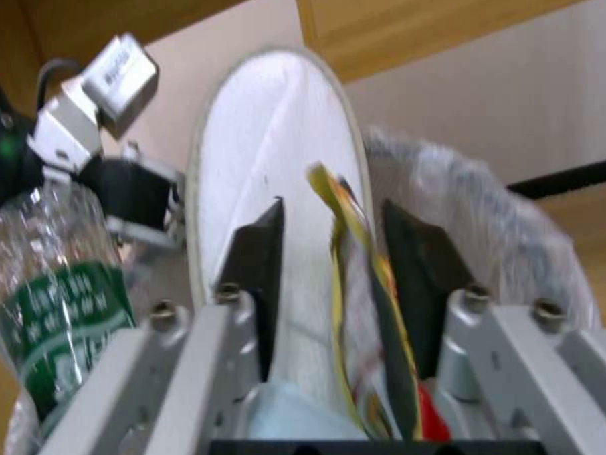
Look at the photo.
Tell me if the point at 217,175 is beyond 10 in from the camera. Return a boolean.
false
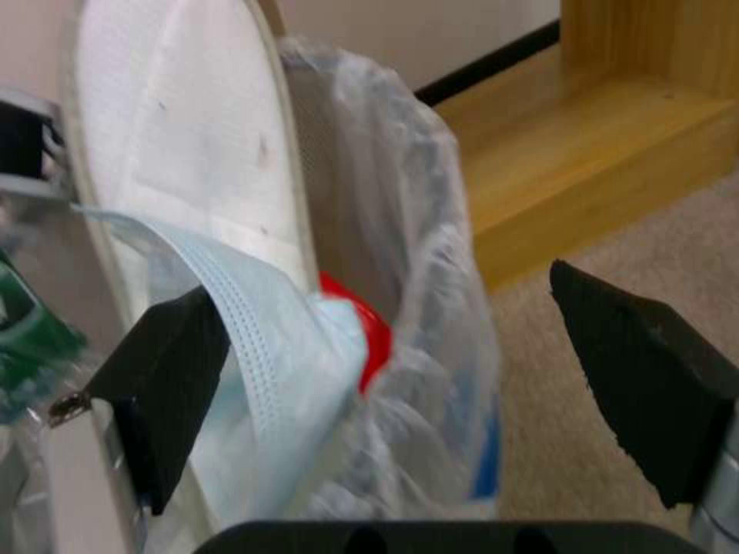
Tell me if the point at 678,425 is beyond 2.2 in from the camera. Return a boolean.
true
